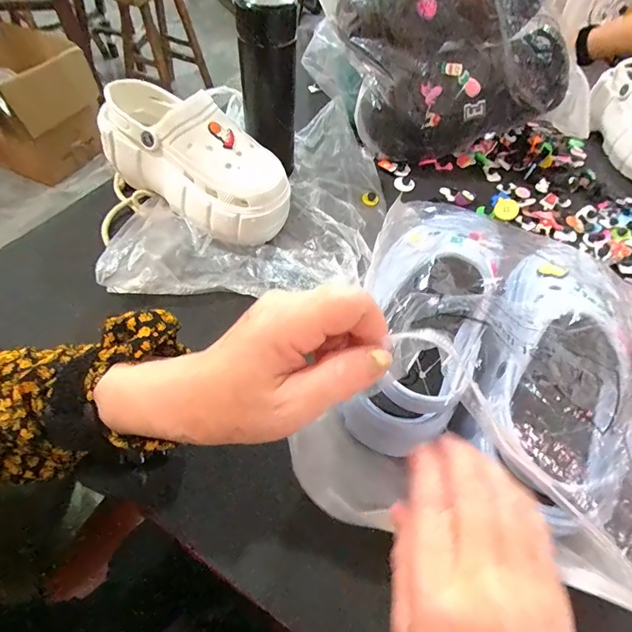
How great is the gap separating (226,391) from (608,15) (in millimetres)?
1105

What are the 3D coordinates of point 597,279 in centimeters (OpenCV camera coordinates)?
(25.0, -3.2, 34.5)

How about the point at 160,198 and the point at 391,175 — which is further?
the point at 391,175

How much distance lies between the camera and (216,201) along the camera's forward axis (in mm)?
433

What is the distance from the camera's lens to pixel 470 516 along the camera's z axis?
184 millimetres

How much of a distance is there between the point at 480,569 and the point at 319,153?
0.51 m

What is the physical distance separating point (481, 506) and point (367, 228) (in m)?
0.36

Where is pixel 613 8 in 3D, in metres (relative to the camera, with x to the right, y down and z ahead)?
(0.604, -0.623, 0.788)

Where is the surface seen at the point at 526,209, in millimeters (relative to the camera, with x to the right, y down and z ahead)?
(283, -143, 524)

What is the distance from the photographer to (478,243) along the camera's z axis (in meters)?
0.36

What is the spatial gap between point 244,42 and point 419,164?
281 millimetres

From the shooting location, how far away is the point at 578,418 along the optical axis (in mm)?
260

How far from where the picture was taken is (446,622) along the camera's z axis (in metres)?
0.16

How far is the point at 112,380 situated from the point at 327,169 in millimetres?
423

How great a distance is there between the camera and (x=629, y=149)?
1.908 ft

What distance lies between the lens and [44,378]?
22.9cm

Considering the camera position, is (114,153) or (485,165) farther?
(485,165)

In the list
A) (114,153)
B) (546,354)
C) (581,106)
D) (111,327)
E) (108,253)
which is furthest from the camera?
(581,106)

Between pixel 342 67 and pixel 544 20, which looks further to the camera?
pixel 342 67

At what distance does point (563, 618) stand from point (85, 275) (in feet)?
2.08

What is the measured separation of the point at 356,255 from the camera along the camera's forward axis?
1.482 feet

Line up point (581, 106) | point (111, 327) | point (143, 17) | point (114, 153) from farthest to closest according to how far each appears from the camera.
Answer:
point (143, 17)
point (581, 106)
point (114, 153)
point (111, 327)

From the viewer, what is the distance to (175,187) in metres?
0.44
